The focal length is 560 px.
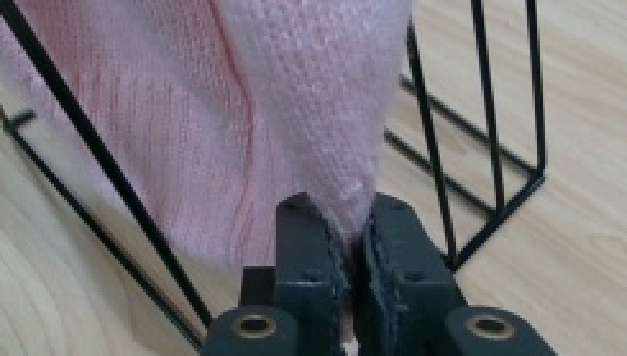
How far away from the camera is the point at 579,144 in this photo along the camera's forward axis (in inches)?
10.34

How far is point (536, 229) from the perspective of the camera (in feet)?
0.774

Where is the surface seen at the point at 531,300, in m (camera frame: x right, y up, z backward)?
(0.085, -0.048, -0.218)

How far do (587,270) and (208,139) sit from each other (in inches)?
6.53

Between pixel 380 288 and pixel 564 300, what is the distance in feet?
0.532

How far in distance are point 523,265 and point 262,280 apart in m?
0.165

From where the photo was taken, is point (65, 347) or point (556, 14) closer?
point (65, 347)

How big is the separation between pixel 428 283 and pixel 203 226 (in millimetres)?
98

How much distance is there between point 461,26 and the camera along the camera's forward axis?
304 millimetres

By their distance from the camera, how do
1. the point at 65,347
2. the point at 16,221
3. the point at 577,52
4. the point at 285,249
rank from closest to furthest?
1. the point at 285,249
2. the point at 65,347
3. the point at 16,221
4. the point at 577,52

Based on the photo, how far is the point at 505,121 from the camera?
26.8cm

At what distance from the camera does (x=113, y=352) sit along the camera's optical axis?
20.0 cm

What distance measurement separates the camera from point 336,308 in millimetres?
84

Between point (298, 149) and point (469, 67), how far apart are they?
21.9 cm

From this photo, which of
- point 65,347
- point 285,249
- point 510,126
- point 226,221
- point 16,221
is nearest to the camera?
point 285,249

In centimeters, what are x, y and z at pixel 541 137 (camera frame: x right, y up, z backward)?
(9.4, 1.7, -23.5)

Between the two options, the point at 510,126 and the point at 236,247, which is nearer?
the point at 236,247

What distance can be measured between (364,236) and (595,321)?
0.158 metres

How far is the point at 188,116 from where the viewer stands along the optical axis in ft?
0.493

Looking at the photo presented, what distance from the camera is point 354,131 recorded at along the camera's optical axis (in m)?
0.091

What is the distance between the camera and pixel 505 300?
0.217m

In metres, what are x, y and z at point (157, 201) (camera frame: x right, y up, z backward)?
(-0.048, -0.007, -0.168)
